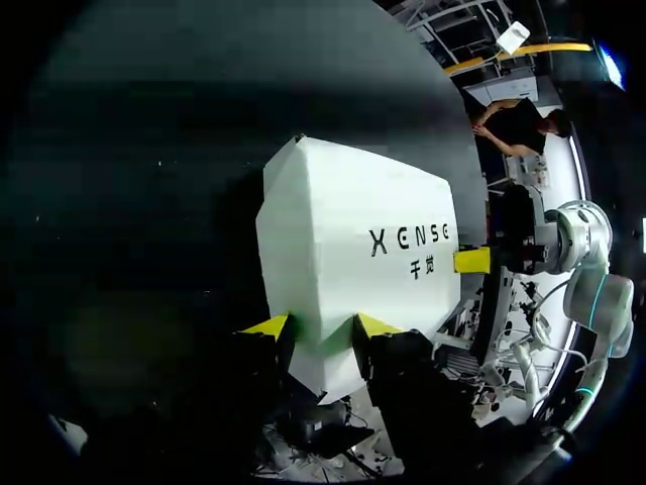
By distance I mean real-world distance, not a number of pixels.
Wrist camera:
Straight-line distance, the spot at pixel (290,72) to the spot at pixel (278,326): 182 millimetres.
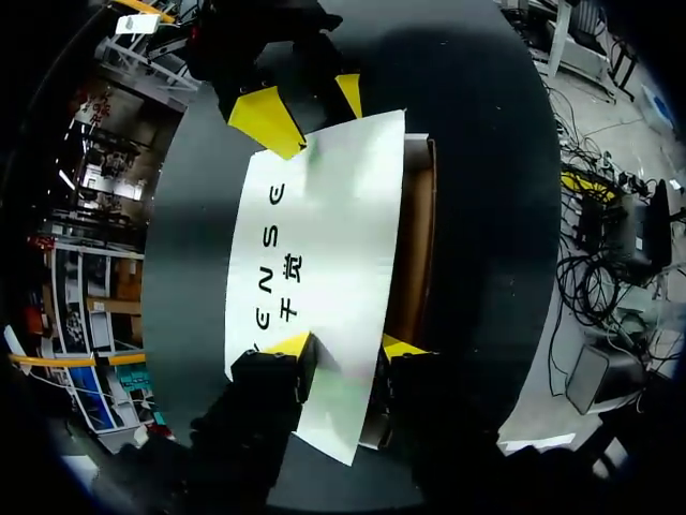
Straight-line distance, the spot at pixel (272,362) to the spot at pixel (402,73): 238 millimetres.
